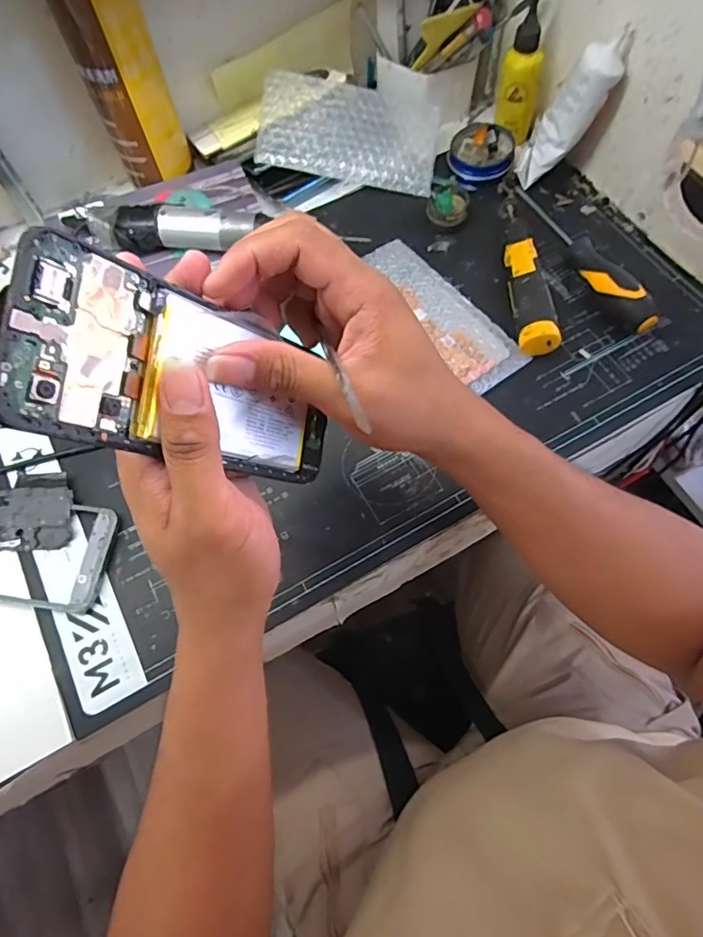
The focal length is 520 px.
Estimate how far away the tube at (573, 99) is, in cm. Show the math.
Edges: (629, 28), (521, 188)
True size across the view ≈ 17.0 cm
Size in pixels = √((629 - 521)² + (188 - 28)²) = 193 px
Depth = focal length × true size / size in pixels = 520 × 17.0 / 193 = 45.8 cm
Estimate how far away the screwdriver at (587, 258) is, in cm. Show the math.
Edges: (514, 187), (654, 326)
True size across the view ≈ 17.3 cm
Size in pixels = √((654 - 514)² + (326 - 187)²) = 197 px
Depth = focal length × true size / size in pixels = 520 × 17.3 / 197 = 45.7 cm
